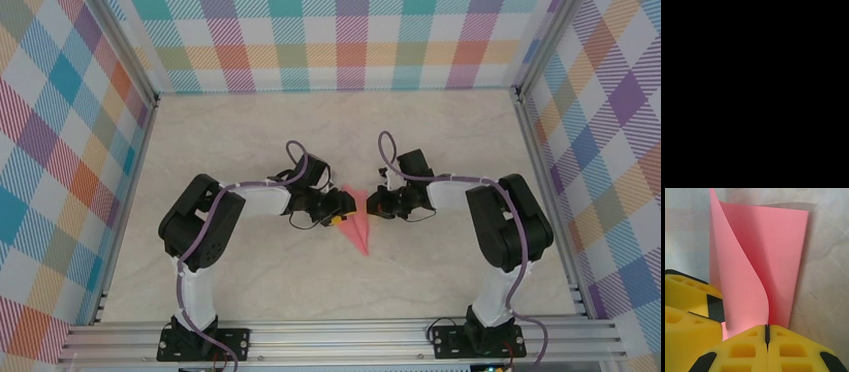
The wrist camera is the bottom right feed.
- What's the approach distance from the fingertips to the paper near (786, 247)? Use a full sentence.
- The approach depth from the fingertips to the paper near (786, 247) is about 0.016 meters.
